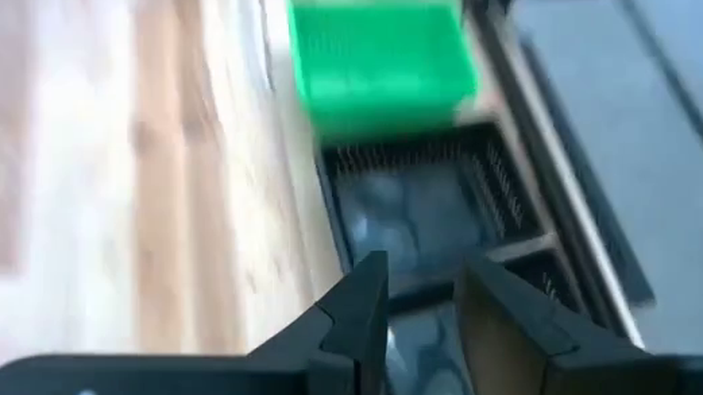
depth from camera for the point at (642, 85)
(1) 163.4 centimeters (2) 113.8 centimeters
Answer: 1
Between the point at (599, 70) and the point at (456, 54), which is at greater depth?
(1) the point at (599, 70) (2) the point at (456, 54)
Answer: 1
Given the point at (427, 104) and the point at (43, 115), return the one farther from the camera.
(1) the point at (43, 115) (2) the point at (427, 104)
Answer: 1
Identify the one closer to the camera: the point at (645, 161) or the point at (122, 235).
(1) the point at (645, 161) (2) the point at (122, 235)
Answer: 2
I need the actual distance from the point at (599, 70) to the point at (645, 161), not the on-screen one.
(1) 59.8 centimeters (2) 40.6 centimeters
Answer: 2
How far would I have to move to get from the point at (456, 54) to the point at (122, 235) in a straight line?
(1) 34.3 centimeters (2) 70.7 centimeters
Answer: 1
